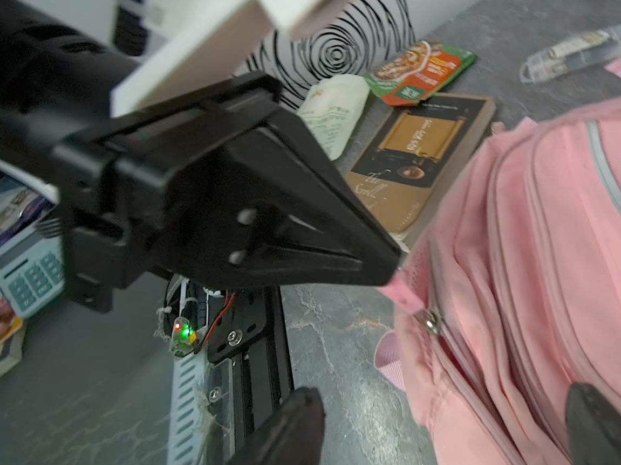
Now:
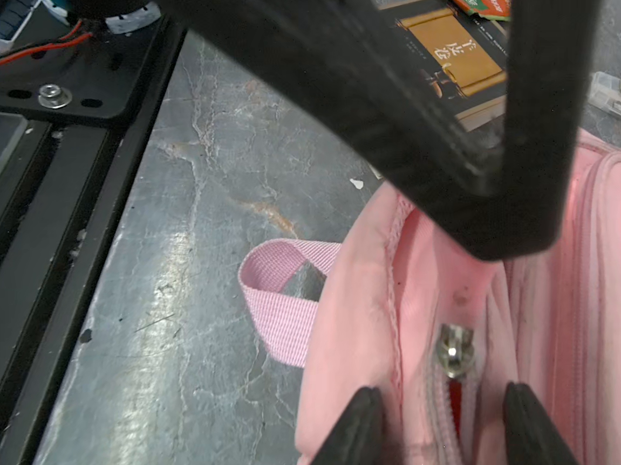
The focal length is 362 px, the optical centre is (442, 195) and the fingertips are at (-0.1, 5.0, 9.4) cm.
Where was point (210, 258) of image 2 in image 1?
[345, 371]
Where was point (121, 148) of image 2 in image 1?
[276, 342]
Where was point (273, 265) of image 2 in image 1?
[389, 348]
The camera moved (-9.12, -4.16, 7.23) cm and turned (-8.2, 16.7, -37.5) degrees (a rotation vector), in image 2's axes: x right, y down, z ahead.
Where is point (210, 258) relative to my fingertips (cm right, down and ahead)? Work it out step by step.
Match in image 1: (345, 371)
Lens distortion: small, but non-square pixels can throw off triangulation
Depth ~ 21.8 cm
Right of the camera ~ -13.9 cm
Down from the camera ~ 3.6 cm
From the fingertips = (right, down, depth) - fingertips = (-13.9, 3.6, 21.8) - (-0.1, 5.0, 9.4) = (-13.8, -1.4, 12.4) cm
Between the fingers? no
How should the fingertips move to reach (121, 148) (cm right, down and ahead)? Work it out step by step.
Match in image 1: (276, 342)
Lens distortion: small, but non-square pixels can throw off triangulation
Depth ~ 23.1 cm
Right of the camera ~ -20.5 cm
Down from the camera ~ -2.8 cm
From the fingertips = (right, down, depth) - fingertips = (-20.5, -2.8, 23.1) - (-0.1, 5.0, 9.4) = (-20.4, -7.8, 13.7) cm
Between the fingers? no
